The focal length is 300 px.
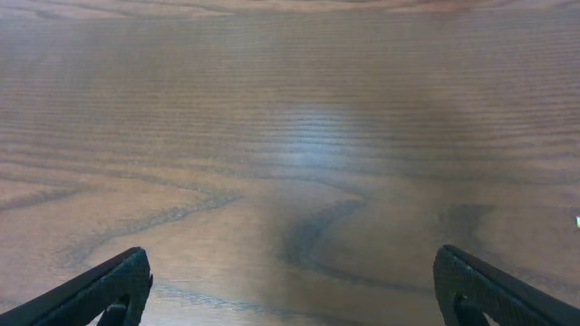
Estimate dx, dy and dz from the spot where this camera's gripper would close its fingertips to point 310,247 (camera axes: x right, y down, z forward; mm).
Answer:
(14, 17, 83)

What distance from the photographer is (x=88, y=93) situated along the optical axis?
0.24 metres

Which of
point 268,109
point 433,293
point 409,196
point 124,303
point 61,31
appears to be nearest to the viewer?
point 124,303

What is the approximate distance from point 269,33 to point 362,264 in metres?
0.20

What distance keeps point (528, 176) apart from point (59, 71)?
37.6cm

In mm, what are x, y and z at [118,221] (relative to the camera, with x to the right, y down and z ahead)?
(-112, 39, 193)

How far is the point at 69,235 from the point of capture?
0.627ft

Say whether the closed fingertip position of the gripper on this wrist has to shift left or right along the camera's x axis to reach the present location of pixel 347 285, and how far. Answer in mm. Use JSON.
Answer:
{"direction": "right", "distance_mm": 34}

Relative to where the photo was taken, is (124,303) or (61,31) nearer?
(124,303)

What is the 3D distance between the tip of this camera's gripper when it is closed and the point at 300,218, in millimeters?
91

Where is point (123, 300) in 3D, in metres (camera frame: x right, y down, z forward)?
(-0.048, 0.040, 0.085)

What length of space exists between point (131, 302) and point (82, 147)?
0.18 metres

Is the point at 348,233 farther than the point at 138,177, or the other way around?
the point at 138,177

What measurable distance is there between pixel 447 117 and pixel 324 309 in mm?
156

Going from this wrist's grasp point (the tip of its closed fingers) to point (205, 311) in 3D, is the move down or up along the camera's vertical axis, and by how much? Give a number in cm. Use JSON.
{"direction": "down", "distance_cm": 5.0}

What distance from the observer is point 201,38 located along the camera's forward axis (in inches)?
10.38

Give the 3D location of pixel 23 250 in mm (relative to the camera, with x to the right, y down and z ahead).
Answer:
(-171, 58, 189)

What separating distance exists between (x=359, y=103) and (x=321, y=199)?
81 mm

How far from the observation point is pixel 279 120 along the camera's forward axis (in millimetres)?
219

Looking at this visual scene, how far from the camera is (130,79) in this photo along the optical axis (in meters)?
0.25

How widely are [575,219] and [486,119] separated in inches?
3.11

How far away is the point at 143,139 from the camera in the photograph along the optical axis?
220 mm

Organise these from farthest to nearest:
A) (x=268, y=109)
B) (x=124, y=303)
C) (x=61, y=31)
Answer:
(x=61, y=31)
(x=268, y=109)
(x=124, y=303)

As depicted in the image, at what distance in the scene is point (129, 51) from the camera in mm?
263

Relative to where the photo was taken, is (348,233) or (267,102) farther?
(267,102)

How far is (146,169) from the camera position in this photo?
0.21 meters

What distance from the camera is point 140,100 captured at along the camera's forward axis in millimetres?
237
